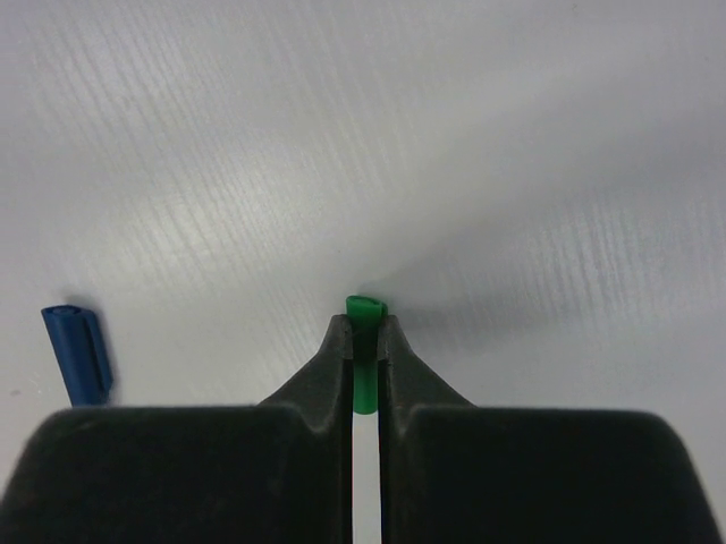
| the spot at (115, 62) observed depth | 5 inches |
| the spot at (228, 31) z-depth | 5 inches |
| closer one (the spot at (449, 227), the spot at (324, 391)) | the spot at (324, 391) |
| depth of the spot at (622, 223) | 5 inches |
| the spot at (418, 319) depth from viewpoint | 6 inches |
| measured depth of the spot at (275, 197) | 6 inches |
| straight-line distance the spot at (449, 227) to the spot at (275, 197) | 2 inches |
